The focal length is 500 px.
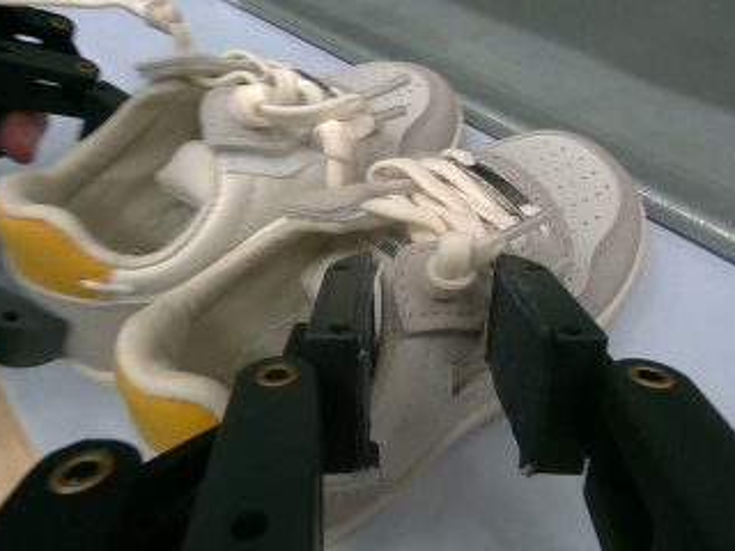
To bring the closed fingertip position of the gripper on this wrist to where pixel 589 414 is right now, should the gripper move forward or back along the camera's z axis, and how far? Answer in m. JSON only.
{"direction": "back", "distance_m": 0.038}

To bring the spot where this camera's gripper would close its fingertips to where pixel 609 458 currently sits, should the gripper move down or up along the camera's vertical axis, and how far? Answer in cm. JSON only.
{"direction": "down", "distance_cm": 1.9}

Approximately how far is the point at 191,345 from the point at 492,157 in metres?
0.095

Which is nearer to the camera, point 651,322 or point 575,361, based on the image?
point 575,361

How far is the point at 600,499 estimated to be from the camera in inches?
2.72

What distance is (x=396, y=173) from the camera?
0.376 ft

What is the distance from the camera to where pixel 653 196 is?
17.7 centimetres

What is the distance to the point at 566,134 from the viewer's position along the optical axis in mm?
158

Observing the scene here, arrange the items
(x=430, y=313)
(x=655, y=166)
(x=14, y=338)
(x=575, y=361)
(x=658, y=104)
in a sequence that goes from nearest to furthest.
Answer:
(x=575, y=361) < (x=430, y=313) < (x=14, y=338) < (x=655, y=166) < (x=658, y=104)

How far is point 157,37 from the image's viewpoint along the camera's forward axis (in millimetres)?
308

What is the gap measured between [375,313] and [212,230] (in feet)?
0.166

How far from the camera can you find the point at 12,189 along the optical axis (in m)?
0.126

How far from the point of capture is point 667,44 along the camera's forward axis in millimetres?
232

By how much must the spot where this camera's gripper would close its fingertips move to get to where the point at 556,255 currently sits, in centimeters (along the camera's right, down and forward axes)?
(3.3, -1.1, 0.5)

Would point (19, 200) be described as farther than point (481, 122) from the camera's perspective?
No

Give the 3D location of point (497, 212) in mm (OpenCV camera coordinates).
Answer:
(30, -14, 113)

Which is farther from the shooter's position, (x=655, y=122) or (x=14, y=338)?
(x=655, y=122)

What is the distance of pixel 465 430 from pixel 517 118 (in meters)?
0.141

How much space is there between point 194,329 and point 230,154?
54 millimetres

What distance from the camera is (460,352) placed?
0.104 metres

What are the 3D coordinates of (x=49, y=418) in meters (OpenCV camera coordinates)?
(-0.102, 0.046, 0.163)

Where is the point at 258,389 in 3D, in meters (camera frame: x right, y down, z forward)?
(-0.014, 0.015, 0.066)

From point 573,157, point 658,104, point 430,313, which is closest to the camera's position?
point 430,313

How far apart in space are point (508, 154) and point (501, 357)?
0.260ft

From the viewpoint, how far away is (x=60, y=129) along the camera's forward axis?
0.266m

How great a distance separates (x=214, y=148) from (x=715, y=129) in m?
0.193

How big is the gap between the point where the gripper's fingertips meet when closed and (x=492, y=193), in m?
0.032
